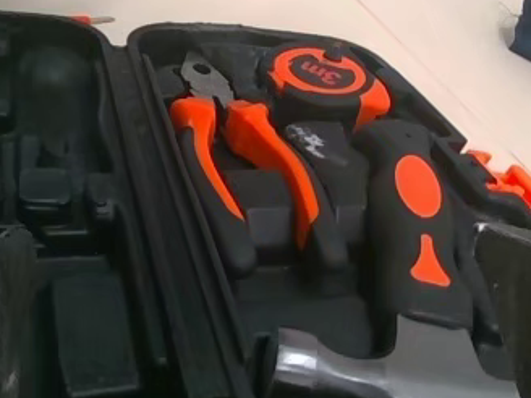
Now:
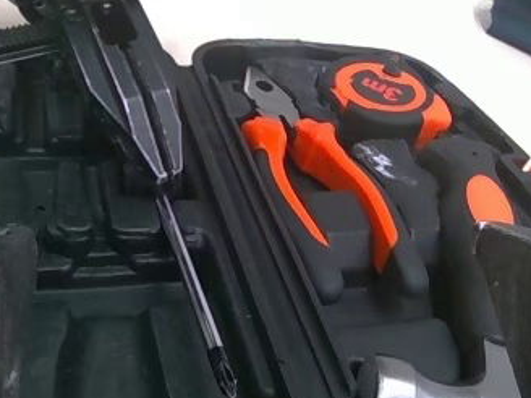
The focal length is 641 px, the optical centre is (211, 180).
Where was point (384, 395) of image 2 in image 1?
[283, 366]
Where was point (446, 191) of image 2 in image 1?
[376, 172]
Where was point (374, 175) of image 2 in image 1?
[304, 155]
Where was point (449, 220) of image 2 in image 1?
[376, 200]
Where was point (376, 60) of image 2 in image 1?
[317, 46]
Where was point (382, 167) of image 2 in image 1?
[313, 147]
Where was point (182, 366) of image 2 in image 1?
[76, 336]
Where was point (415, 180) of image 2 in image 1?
[345, 160]
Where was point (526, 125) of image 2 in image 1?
[476, 116]
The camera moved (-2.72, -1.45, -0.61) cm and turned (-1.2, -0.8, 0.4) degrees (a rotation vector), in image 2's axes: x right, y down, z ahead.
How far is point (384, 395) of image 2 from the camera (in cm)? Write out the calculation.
Match in image 1: (283, 366)
Lens distortion: small
With the camera's turn undone = (283, 366) rotated by (1.2, 0.8, -0.4) degrees = (293, 351)
Shift in x = 293 − 384 = -91 px
Pixels from centre = 293 − 211 = 82 px
Depth = (focal length × move right − pixels from centre × move ahead) / shift = (641 × (-2.72) − 82 × (-0.61)) / (-91) = (-1743.52 − (-50.02)) / (-91) = -1693.5 / (-91) = 18.6 cm
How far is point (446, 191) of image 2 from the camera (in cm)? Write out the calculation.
Match in image 1: (376, 172)
Lens distortion: small
With the camera's turn undone = (376, 172) rotated by (1.2, 0.8, -0.4) degrees = (386, 157)
Shift in x = 386 − 446 = -60 px
Pixels from centre = 386 − 211 = 175 px
Depth = (focal length × move right − pixels from centre × move ahead) / shift = (641 × (-2.72) − 175 × (-0.61)) / (-60) = (-1743.52 − (-106.75)) / (-60) = -1636.77 / (-60) = 27.3 cm
